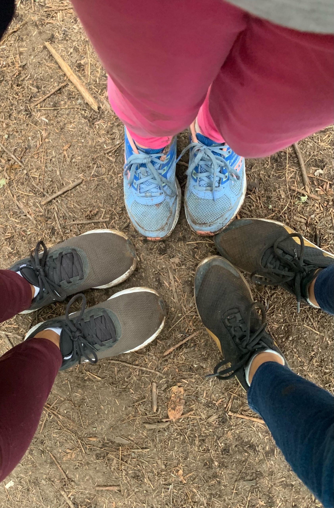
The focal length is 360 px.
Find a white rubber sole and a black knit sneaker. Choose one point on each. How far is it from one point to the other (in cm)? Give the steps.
White rubber sole: pixel (115, 296), depth ≈ 68.0 cm
Black knit sneaker: pixel (107, 326), depth ≈ 65.4 cm
Gap in the image plane ≈ 5.3 cm
Depth gap = 68.0 - 65.4 = 2.6 cm
Total distance = √(gap in the image plane² + depth gap²) = √(5.3² + 2.6²) = 5.9 cm
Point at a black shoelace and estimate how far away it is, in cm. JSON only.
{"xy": [241, 339], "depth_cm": 61.1}
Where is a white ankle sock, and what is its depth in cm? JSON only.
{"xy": [252, 358], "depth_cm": 57.5}
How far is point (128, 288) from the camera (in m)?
0.691
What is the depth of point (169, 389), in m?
0.667
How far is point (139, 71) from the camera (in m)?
0.303
